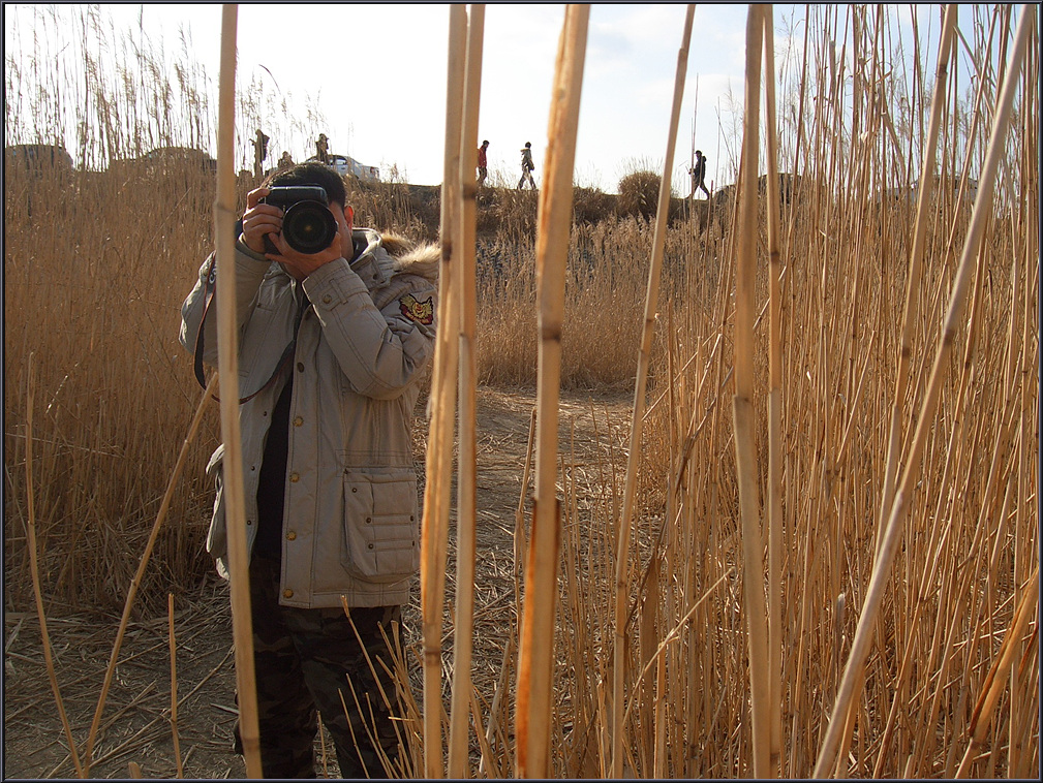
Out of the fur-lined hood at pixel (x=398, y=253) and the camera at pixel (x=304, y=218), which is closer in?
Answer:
Of the camera at pixel (x=304, y=218) and the fur-lined hood at pixel (x=398, y=253), the one nearer the lens is the camera.
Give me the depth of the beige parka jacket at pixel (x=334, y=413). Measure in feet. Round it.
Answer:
The scene depth at the beige parka jacket at pixel (x=334, y=413) is 7 feet.
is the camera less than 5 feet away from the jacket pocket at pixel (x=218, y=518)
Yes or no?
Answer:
No.
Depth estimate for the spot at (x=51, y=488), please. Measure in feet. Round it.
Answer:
The scene depth at the spot at (x=51, y=488) is 10 feet.
